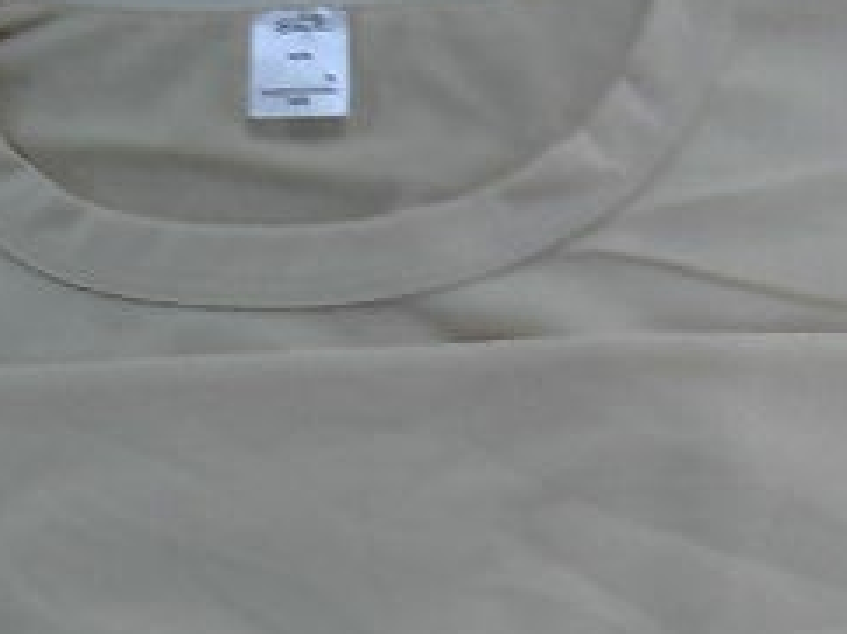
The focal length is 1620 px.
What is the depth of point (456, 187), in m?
0.342
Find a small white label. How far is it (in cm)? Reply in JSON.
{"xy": [299, 47], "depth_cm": 34.7}
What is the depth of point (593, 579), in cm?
32.7
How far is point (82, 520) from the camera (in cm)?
33.6
